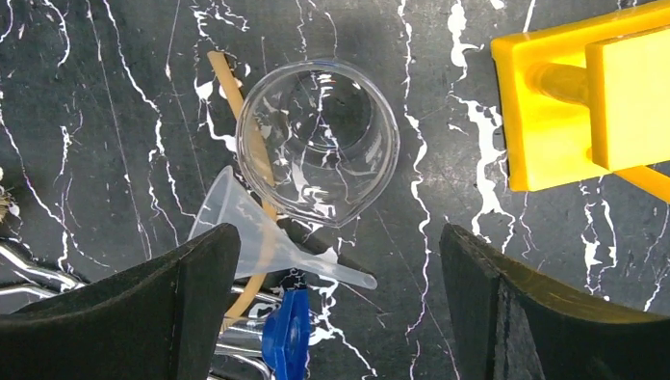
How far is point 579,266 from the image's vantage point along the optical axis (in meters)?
0.23

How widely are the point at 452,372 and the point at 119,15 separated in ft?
0.90

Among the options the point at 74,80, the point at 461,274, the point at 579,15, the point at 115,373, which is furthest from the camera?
the point at 74,80

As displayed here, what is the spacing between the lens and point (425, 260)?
0.24 meters

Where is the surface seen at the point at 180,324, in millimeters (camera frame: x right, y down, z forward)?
(-37, 33, 103)

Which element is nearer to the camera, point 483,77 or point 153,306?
point 153,306

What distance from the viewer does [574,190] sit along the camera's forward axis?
0.717 feet

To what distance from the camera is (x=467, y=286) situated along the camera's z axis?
0.11m

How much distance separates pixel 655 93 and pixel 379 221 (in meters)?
0.14

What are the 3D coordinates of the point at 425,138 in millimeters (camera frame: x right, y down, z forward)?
(47, -27, 214)

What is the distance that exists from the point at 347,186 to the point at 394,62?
68mm

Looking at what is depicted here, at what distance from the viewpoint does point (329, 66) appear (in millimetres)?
201

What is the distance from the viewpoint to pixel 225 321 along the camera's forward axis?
0.818ft

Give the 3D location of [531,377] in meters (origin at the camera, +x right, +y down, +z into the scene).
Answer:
(0.035, 0.033, 0.072)

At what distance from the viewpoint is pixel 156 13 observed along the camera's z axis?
201 mm

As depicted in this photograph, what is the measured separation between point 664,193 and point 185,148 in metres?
0.21

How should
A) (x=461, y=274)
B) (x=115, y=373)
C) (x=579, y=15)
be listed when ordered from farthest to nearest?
(x=579, y=15), (x=461, y=274), (x=115, y=373)

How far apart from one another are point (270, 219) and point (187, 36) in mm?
100

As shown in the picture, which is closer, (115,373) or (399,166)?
(115,373)

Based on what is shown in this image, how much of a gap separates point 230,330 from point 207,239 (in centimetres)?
15.4

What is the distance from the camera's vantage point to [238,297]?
24.7cm

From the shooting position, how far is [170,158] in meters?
0.23

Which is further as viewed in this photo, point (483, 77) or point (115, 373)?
point (483, 77)
